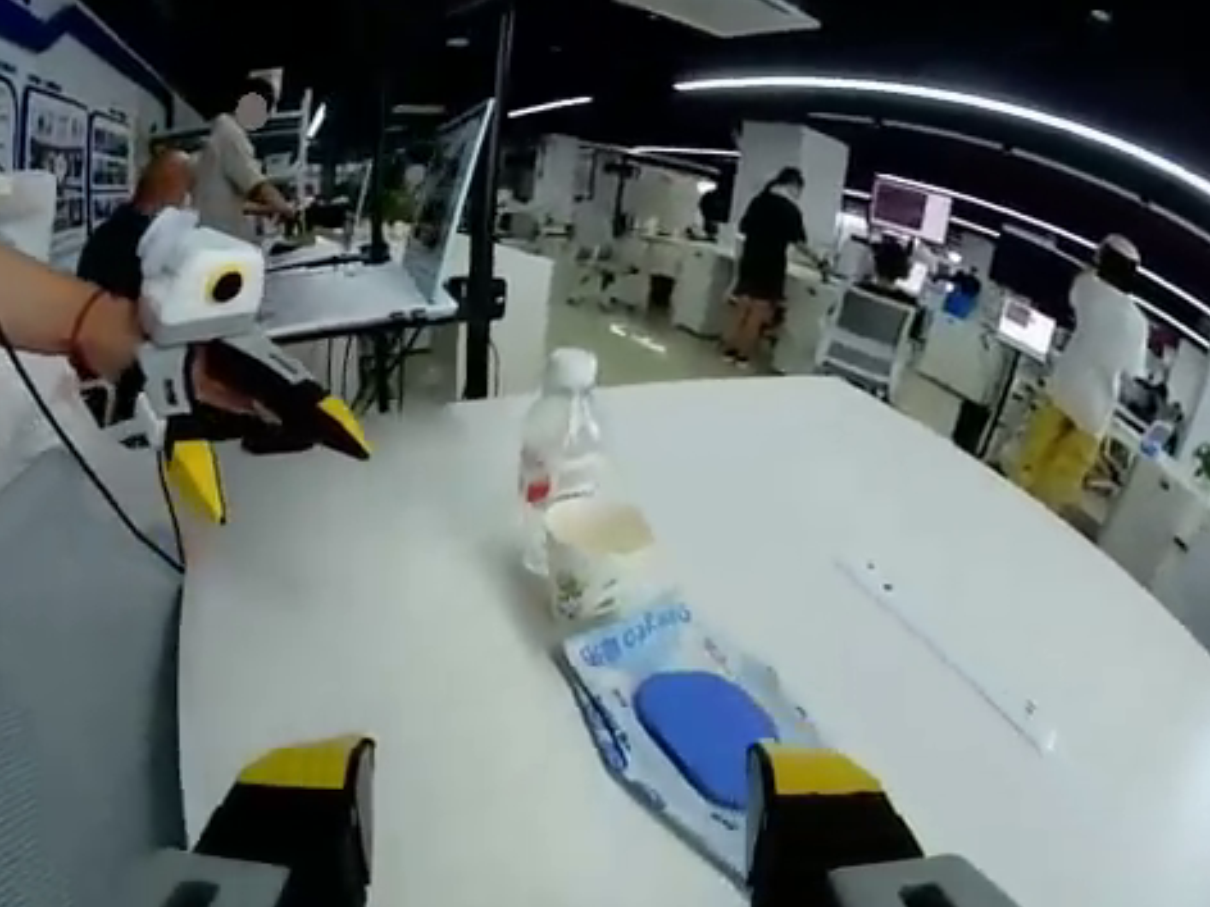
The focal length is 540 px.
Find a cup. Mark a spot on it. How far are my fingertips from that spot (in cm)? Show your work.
Where the fingertips would meet: at (599, 730), depth: about 12.8 cm
Cup: at (598, 541), depth: about 35.0 cm
Forward = object depth - fingertip depth = 35.0 - 12.8 = 22.2 cm
Right of the fingertips: about 1.7 cm
Down from the fingertips: about -3.5 cm
Total distance = sqrt(forward^2 + right^2 + down^2) = sqrt(22.2^2 + 1.7^2 + (-3.5)^2) = 22.5 cm
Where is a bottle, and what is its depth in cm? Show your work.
Position in the image: (565, 465)
Opposite edges: (521, 461), (606, 461)
Span in the image = 606 - 521 = 85 px
Actual span: about 6.1 cm
Depth = focal length * actual span / span in the image = 540 * 6.1 / 85 = 38.8 cm
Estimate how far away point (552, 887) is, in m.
0.230
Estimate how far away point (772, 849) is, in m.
0.070
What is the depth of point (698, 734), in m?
0.307
